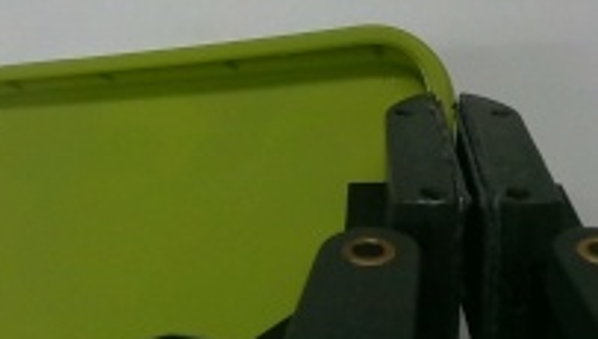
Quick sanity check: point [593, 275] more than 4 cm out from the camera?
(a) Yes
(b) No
a
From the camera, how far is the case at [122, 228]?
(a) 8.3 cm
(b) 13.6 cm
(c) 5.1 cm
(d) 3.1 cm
b
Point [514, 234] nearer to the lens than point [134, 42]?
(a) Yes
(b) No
a
